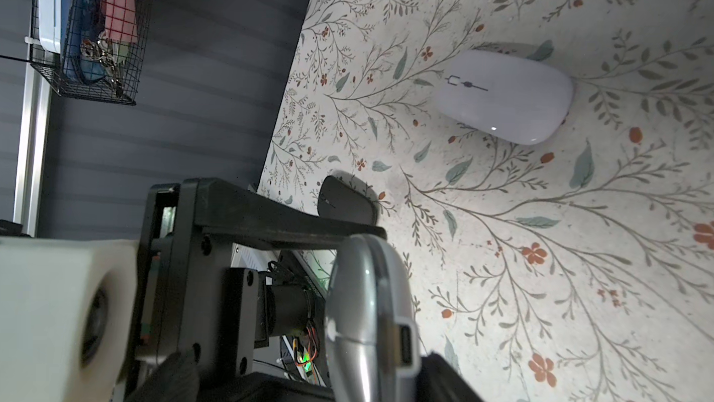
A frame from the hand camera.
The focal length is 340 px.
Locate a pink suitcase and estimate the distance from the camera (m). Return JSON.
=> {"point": null, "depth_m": null}
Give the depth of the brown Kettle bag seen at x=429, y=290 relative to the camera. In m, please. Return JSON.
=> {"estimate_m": null}
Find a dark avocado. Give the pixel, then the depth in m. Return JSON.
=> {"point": null, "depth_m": null}
